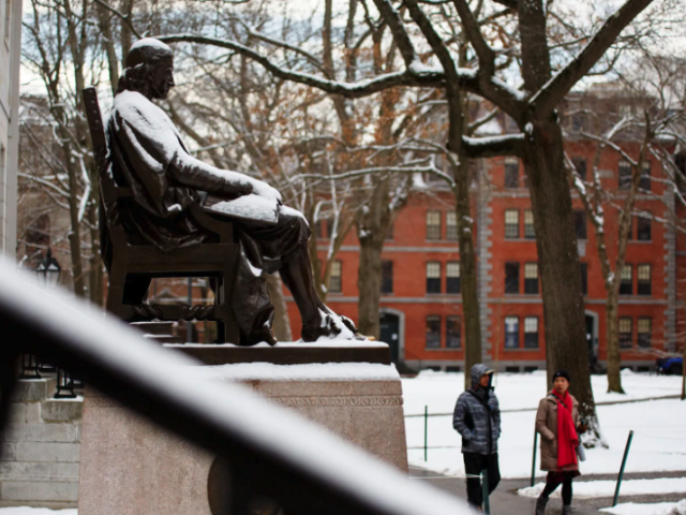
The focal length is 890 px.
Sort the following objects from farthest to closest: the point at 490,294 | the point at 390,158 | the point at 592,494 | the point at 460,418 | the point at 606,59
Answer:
the point at 490,294, the point at 390,158, the point at 606,59, the point at 592,494, the point at 460,418

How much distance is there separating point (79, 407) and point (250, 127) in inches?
663

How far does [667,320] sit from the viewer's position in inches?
2141

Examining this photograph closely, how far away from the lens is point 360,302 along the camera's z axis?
28.9m

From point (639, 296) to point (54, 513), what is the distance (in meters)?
49.6

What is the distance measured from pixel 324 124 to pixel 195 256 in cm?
2171

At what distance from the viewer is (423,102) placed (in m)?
24.8

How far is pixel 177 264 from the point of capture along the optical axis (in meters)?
6.21

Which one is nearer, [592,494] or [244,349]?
[244,349]

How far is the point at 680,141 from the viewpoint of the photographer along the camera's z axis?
30.2 metres

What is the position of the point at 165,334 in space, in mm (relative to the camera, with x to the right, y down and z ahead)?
(-1210, 523, 6078)

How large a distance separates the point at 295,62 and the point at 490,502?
17.3 metres

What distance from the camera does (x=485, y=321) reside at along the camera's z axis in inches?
2132

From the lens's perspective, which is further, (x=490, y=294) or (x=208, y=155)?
(x=490, y=294)

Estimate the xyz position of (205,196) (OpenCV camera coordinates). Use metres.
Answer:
(-0.98, -0.43, 6.32)

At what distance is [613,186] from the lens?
165 feet

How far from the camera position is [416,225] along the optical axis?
2191 inches

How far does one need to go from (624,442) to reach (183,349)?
41.8ft

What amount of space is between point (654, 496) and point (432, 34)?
8.07 metres

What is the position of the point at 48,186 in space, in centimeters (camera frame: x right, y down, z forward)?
(-973, -236, 2947)

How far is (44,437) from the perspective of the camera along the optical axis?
10.4 meters

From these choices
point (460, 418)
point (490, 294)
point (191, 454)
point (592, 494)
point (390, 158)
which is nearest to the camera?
point (191, 454)

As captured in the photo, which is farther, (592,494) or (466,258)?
(466,258)
